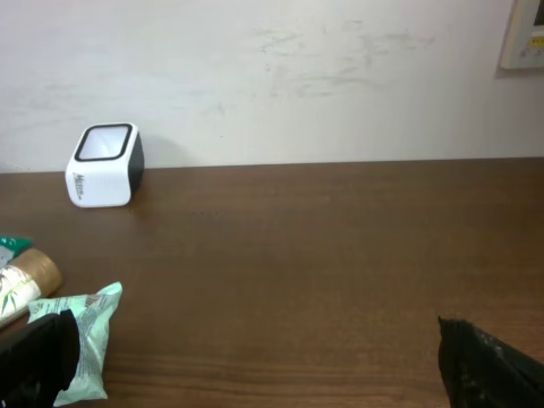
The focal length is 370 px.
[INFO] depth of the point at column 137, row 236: 46 cm
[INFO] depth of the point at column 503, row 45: 56 cm
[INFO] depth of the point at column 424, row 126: 62 cm
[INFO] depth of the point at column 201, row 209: 51 cm
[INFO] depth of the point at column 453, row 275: 38 cm
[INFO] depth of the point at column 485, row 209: 49 cm
